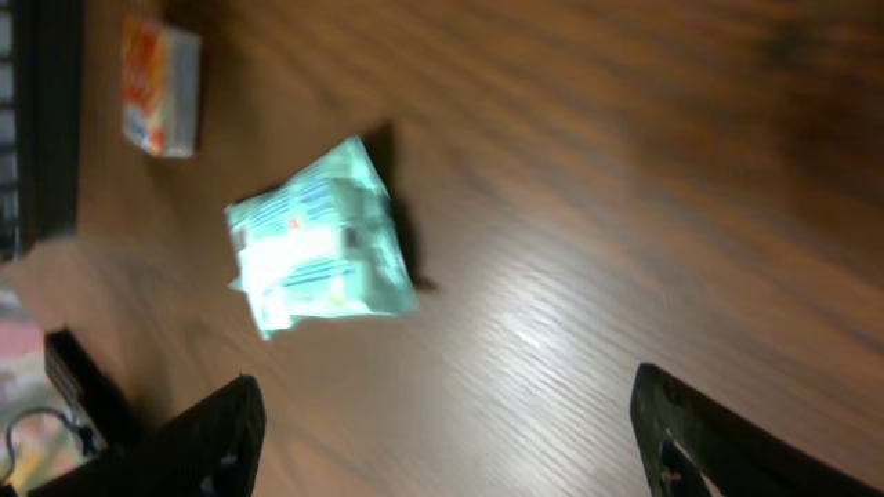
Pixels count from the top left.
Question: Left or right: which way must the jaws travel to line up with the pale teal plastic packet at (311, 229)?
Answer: Left

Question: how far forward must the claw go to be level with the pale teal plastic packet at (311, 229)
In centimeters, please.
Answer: 12.2 centimeters

